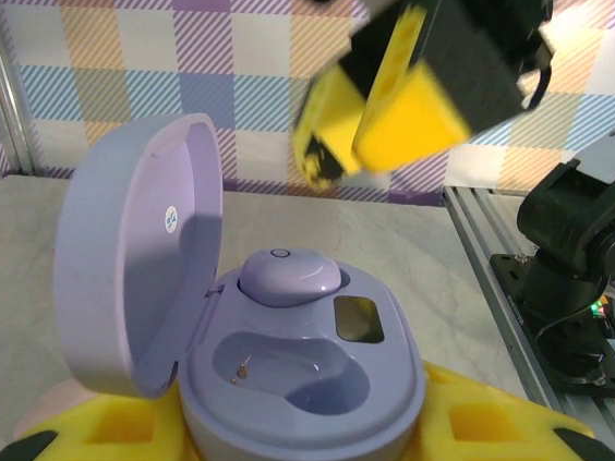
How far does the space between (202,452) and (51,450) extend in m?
0.02

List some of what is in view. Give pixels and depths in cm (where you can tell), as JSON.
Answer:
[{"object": "open lavender charging case", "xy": [305, 398], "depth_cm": 6.7}, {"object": "lid", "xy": [136, 256]}]

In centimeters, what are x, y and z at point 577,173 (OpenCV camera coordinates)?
(23.8, -5.0, 37.8)

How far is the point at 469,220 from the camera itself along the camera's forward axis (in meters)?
0.62

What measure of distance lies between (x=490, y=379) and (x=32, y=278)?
1.556ft

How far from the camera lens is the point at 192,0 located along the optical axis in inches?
24.11

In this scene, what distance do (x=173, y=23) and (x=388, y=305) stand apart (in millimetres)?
671

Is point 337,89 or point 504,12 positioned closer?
point 504,12

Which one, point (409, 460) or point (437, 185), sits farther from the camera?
point (437, 185)

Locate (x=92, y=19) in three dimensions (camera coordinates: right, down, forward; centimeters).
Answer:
(-32.8, -32.2, 63.4)

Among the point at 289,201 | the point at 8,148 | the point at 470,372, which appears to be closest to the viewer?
the point at 470,372

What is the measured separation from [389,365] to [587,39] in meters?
0.72

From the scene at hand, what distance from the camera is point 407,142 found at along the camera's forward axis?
0.15 meters

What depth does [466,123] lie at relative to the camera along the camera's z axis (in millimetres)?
153

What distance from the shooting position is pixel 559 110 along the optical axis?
0.65 m

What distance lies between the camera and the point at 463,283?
48.9 cm

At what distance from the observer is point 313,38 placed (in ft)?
2.06

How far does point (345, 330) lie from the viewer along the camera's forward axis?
0.248 feet
